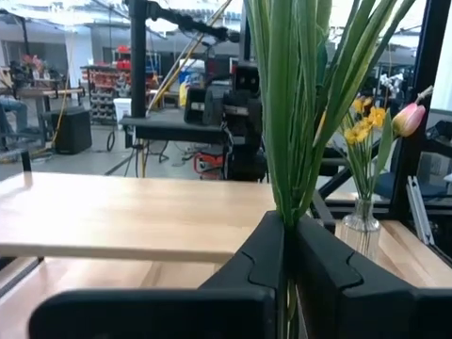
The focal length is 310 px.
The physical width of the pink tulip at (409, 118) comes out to 3.3cm.
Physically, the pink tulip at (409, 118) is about 5.0cm in length.
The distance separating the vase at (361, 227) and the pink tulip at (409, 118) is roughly 18.0cm.
